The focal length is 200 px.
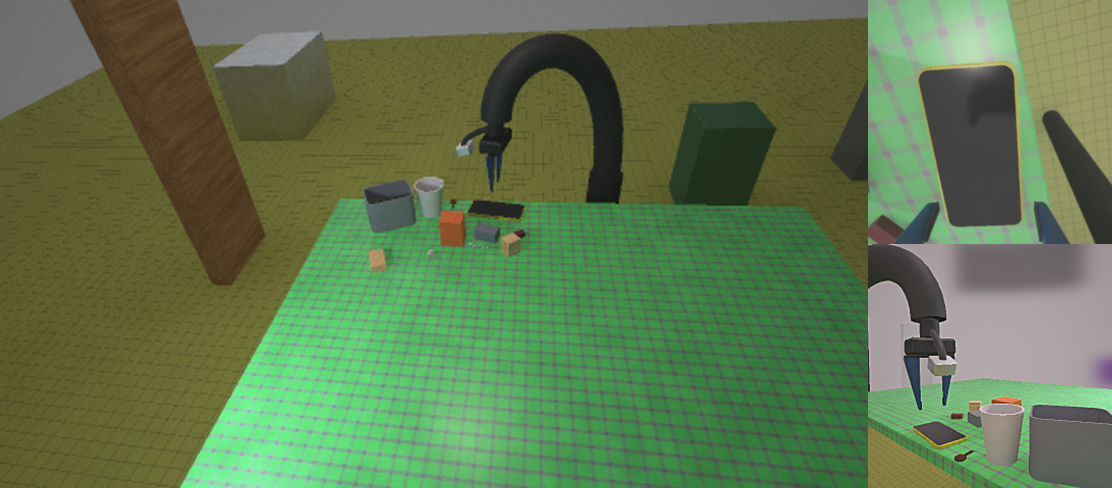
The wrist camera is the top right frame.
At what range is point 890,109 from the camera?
160mm

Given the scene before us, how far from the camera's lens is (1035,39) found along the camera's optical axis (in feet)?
2.73

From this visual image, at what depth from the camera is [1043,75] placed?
2.890 ft

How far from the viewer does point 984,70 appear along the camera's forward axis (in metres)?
0.14

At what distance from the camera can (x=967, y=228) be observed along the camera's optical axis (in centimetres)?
19.7

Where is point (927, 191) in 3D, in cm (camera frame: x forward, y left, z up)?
(18.5, 5.5, -6.2)

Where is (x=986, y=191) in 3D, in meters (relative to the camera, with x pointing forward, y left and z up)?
(0.170, 0.003, -0.058)

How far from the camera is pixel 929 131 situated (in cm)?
15.4

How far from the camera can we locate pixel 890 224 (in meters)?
0.20

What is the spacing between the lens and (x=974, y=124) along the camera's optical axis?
0.15 meters

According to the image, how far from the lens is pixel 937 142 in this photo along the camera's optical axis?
0.16 meters

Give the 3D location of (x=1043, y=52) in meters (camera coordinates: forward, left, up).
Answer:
(0.848, -0.230, 0.295)
